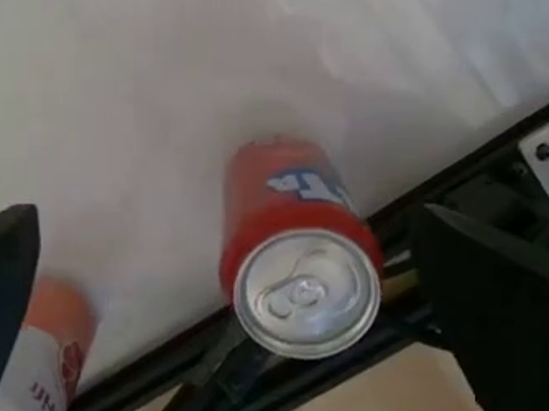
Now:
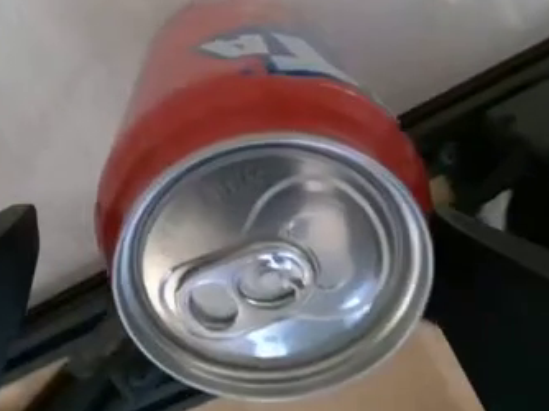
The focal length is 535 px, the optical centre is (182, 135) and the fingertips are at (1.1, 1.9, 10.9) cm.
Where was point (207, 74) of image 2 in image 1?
[270, 202]
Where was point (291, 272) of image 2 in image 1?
[315, 291]
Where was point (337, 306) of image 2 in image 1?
[338, 309]
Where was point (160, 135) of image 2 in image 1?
[250, 235]
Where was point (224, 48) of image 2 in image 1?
[277, 184]
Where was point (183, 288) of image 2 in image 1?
[265, 300]
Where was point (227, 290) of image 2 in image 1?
[286, 300]
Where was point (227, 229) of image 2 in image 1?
[285, 271]
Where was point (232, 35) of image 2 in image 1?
[281, 175]
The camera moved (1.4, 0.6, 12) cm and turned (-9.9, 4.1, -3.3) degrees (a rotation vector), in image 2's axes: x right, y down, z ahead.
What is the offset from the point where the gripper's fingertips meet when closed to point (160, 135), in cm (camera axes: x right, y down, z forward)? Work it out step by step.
In image 1: (250, 235)
Lens distortion: small
Corrected for the turn = (250, 235) rotated by (9.9, -4.1, 3.3) degrees = (207, 144)
Shift in x = 207 - 160 = 47 px
Pixels from centre = 207 - 182 = 25 px
Depth = (focal length * move right - pixels from centre * move ahead) / shift = (535 * 1.4 - 25 * 12) / 47 = (749 - 300) / 47 = 449 / 47 = 9.6 cm
Right of the camera = (x - centre x) * depth / focal length = (160 - 182) * 9.6 / 535 = -0.4 cm
Down from the camera = (y - centre y) * depth / focal length = (135 - 135) * 9.6 / 535 = 0.0 cm
Offset = (right, down, depth) - fingertips = (-0.4, 0.0, 9.6) - (1.1, 1.9, 10.9) = (-1.5, -1.9, -1.3) cm
Would closing now pinch that exact spot? no
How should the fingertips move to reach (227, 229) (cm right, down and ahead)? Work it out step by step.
In image 1: (285, 271)
Lens distortion: too large to triangulate
Estimated depth ~ 9.0 cm
Right of the camera = (x - centre x) * depth / focal length = (227 - 182) * 9.0 / 535 = 0.8 cm
Down from the camera = (y - centre y) * depth / focal length = (229 - 135) * 9.0 / 535 = 1.6 cm
Offset = (right, down, depth) - fingertips = (0.8, 1.6, 9.0) - (1.1, 1.9, 10.9) = (-0.3, -0.3, -1.9) cm
Would closing now pinch that exact spot? yes
